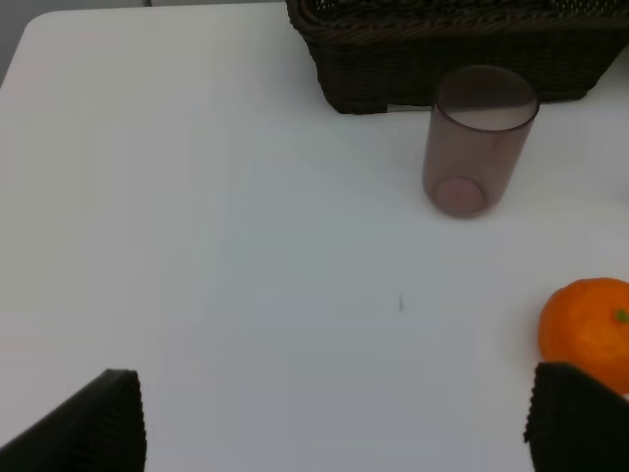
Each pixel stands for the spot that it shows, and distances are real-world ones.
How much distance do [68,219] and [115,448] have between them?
41.5 cm

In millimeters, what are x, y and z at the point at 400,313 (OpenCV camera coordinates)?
(62, 57, 417)

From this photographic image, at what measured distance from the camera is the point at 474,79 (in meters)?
0.407

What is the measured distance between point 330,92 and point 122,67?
225 mm

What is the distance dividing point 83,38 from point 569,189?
1.651 ft

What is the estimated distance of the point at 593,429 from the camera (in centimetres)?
9.1

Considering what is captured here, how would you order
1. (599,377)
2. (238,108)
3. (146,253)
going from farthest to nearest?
(238,108) → (146,253) → (599,377)

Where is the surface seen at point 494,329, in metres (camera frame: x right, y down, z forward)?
(0.124, 0.067, 0.408)

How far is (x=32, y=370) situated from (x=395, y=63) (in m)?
0.347

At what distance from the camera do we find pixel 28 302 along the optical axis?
429mm

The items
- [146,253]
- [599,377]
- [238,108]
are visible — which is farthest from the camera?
[238,108]

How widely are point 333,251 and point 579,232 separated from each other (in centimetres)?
18.8

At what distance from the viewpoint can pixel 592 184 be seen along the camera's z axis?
0.490 meters

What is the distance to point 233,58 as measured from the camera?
24.01 inches

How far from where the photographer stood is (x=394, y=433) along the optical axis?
36.3 centimetres

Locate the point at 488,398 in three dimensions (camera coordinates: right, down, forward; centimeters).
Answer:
(11.0, 10.5, 37.6)

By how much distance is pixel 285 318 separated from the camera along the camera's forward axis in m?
0.417

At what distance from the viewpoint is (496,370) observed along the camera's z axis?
1.276 feet

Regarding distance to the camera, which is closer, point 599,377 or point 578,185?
point 599,377

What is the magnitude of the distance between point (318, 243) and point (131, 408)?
0.357 m

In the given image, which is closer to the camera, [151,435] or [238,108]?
[151,435]

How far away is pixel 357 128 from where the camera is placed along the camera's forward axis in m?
0.540

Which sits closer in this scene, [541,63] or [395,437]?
[395,437]
